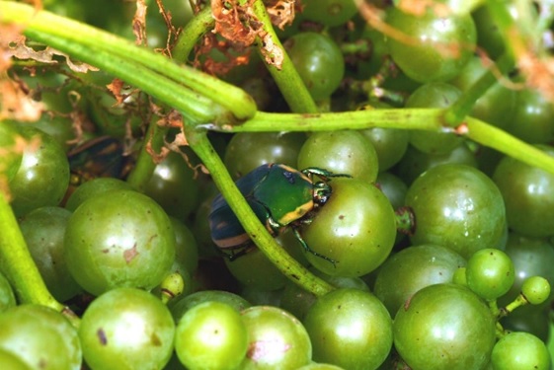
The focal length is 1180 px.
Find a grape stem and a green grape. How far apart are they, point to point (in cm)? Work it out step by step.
Grape stem: pixel (250, 215), depth ≈ 18.3 cm
Green grape: pixel (118, 242), depth ≈ 17.5 cm
Gap across the image ≈ 2.0 cm
Depth gap = 18.3 - 17.5 = 0.8 cm
Total distance = sqrt(gap across the image^2 + depth gap^2) = sqrt(2.0^2 + 0.8^2) = 2.2 cm
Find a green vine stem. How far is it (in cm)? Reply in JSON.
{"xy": [137, 78], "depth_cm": 16.7}
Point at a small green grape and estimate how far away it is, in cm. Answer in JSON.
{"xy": [490, 273], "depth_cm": 18.3}
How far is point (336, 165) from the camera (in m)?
0.200
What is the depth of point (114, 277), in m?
0.175
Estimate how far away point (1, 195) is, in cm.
17.0
